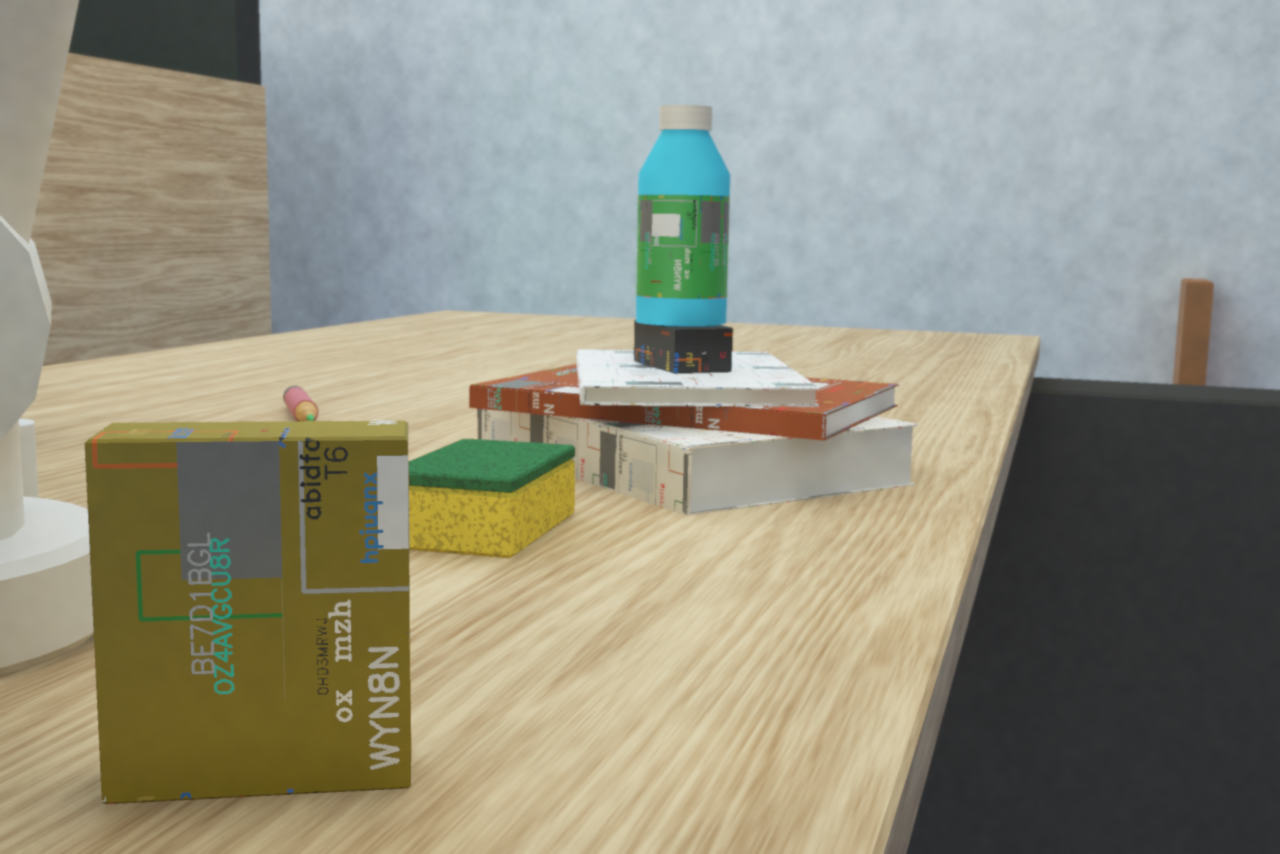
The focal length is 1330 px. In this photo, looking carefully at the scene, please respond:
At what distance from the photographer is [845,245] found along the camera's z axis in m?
2.826

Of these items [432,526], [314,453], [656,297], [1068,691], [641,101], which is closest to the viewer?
[314,453]

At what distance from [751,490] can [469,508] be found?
0.168 metres

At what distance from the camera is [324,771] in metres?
0.329

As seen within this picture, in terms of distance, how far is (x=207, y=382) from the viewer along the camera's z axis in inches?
43.36

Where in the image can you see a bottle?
(683, 223)

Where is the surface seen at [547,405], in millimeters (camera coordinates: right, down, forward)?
(-51, -12, 729)

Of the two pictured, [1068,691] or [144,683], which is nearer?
[144,683]

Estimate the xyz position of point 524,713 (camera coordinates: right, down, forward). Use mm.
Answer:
(-34, 83, 386)

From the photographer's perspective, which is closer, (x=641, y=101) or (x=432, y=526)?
(x=432, y=526)

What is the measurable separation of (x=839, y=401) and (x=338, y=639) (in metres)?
0.428

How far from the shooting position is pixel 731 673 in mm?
423

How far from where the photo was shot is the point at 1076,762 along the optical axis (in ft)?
5.188

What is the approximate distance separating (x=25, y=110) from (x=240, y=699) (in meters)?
0.211

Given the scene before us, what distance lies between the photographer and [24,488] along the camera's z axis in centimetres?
58.2

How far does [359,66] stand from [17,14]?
9.597 feet

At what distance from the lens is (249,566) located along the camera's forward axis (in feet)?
1.043

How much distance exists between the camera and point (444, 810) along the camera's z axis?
32.2 cm
